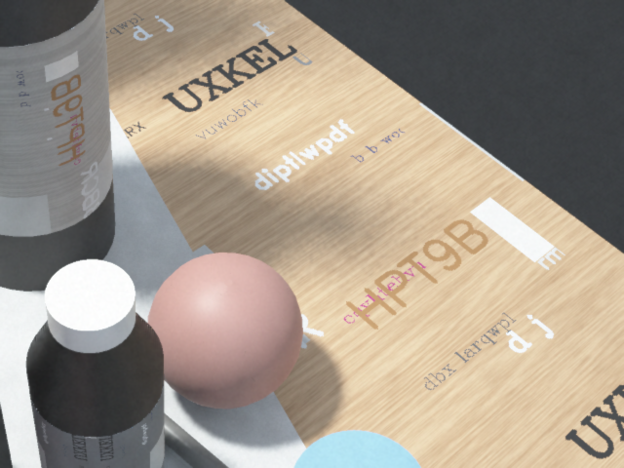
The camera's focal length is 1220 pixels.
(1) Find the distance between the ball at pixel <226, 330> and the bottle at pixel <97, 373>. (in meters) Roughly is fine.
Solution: Around 0.08 meters.
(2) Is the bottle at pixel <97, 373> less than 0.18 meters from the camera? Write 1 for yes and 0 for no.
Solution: 0
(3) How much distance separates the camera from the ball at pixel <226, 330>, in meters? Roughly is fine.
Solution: Around 0.49 meters.
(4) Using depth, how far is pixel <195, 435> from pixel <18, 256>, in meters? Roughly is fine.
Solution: Around 0.11 meters.
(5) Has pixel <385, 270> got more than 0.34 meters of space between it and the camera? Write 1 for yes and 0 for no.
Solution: 1
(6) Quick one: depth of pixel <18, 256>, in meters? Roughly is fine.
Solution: Around 0.55 meters.
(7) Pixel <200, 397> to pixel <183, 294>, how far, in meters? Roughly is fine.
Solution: Around 0.04 meters.
